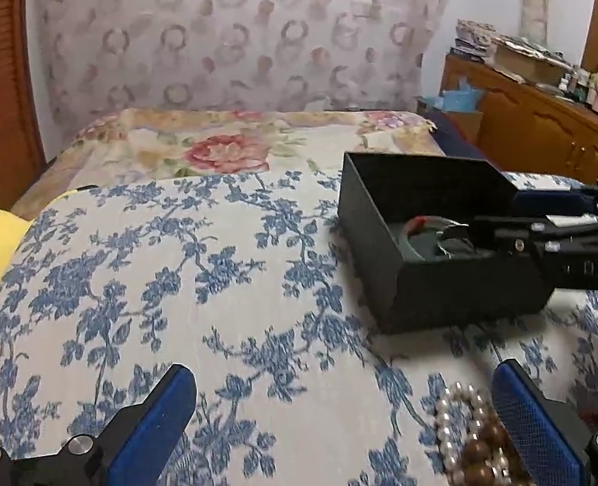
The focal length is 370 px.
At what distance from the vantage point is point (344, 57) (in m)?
1.908

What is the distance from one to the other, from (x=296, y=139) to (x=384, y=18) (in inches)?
47.72

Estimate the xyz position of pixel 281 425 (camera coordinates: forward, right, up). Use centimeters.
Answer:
(15.9, -1.0, -8.5)

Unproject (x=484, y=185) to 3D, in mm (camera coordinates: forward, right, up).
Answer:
(282, 155, 51)

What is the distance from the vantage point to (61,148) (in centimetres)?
183.6

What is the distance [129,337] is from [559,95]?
1.910m

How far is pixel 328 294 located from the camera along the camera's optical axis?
230 mm

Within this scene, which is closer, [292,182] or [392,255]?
[392,255]

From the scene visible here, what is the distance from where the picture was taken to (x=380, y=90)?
2.043 meters

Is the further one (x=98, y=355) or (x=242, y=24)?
(x=242, y=24)

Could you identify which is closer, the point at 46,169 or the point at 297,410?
the point at 297,410

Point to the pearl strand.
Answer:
(445, 432)

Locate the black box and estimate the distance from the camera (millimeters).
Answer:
[441, 267], 173 millimeters

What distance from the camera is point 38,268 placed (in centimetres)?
23.8

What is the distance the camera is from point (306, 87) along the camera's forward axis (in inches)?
78.29

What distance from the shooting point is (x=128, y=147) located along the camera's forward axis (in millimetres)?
1039

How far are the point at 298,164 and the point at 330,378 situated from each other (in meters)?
0.896

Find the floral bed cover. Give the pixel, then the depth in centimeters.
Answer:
[226, 309], 21.7 centimeters

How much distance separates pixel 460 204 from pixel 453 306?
0.132 m

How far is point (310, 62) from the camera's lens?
74.87 inches
